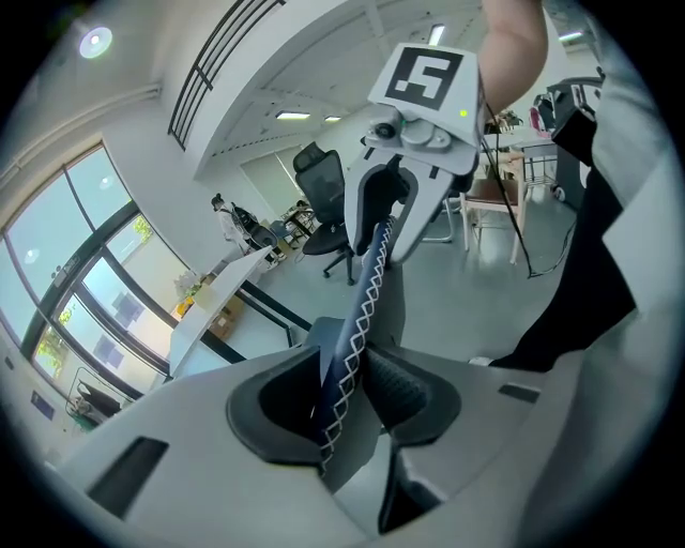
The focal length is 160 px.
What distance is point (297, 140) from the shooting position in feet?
16.455

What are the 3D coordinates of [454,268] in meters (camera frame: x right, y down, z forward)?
(0.847, -0.021, 1.054)

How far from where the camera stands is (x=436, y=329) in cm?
84.6

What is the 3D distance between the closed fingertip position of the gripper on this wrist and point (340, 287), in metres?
1.454

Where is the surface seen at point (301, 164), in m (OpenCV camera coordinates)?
(-0.378, -1.033, 1.370)

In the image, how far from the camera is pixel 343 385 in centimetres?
8.2

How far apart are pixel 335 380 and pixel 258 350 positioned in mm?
1798

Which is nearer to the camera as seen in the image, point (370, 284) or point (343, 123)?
point (370, 284)

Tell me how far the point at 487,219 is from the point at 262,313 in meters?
2.179

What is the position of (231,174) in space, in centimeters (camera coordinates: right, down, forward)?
(-265.6, -235.4, 315.9)

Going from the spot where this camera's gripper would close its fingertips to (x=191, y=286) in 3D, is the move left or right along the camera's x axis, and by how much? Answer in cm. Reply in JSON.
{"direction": "left", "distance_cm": 73.0}

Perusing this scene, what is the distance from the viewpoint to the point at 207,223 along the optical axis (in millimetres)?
2711

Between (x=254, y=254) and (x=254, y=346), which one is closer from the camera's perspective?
(x=254, y=254)

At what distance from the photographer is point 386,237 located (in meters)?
0.144

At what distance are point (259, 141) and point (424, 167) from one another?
18.862ft

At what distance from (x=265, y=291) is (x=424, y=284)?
212.7cm

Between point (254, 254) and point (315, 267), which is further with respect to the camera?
point (315, 267)

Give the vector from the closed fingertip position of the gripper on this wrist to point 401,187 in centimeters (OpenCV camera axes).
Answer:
(6.4, -15.0, 5.9)

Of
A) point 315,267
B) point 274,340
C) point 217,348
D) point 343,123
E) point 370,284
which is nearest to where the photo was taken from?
point 370,284

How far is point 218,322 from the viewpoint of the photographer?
2.031 m

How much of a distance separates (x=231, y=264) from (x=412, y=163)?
129.2 cm

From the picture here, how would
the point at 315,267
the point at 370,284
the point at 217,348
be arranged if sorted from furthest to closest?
1. the point at 315,267
2. the point at 217,348
3. the point at 370,284

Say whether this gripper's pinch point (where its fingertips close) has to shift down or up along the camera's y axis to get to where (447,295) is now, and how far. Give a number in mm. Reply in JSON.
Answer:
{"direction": "down", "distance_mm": 112}

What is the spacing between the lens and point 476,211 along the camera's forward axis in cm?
129.9

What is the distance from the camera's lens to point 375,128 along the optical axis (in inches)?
4.31

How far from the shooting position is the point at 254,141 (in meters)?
3.475

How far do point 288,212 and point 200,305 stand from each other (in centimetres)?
458.0
